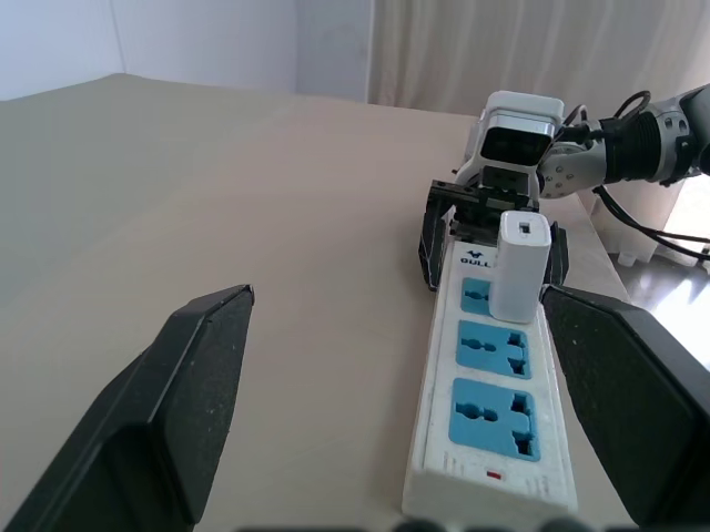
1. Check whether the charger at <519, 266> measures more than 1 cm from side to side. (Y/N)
Y
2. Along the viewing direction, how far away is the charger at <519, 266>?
Roughly 0.207 m from the viewpoint.
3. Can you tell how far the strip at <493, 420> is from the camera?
Roughly 0.176 m from the viewpoint.
